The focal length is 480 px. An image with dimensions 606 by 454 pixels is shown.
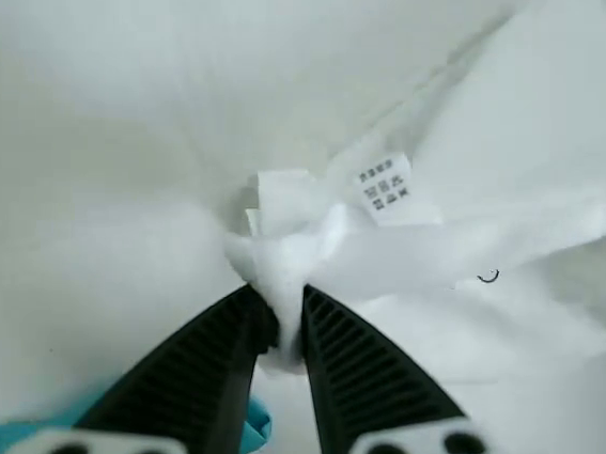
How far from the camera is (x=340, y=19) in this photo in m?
0.193

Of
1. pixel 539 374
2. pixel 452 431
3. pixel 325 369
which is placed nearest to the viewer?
pixel 452 431

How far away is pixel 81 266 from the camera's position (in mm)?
238

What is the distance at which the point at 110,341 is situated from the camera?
25.2 cm

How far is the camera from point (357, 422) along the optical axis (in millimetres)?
85

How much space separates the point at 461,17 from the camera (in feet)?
0.622

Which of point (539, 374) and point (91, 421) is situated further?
point (539, 374)

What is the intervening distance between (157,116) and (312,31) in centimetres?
7.6

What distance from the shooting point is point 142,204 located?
224 mm

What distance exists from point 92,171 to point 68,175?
0.011m

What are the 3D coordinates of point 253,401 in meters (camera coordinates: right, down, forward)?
(-0.026, 0.091, 0.255)

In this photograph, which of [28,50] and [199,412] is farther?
[28,50]

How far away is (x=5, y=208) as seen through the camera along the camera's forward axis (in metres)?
0.230

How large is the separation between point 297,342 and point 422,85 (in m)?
0.123

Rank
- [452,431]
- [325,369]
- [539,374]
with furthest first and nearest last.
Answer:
[539,374] → [325,369] → [452,431]

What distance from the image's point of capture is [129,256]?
9.22 inches

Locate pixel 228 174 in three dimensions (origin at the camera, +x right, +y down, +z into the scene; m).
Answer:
(-0.034, -0.024, 0.217)

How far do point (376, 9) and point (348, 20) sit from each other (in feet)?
0.038

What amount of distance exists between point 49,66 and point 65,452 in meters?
0.183

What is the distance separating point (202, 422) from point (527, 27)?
18.7 centimetres

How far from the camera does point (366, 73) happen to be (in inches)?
7.82

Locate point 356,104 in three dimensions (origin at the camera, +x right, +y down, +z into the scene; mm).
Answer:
(23, -52, 203)
